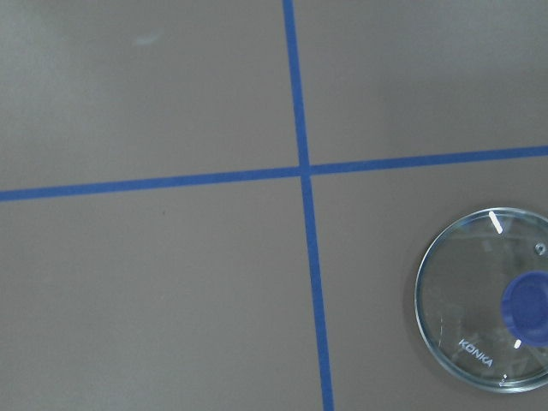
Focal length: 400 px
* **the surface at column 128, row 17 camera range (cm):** 40.1
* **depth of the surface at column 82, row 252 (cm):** 38.8
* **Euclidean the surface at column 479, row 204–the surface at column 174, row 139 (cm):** 31.0
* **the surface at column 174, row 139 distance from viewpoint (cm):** 39.5
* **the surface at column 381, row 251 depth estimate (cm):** 39.2
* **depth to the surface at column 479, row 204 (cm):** 39.5
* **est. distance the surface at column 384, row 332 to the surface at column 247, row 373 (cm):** 13.9
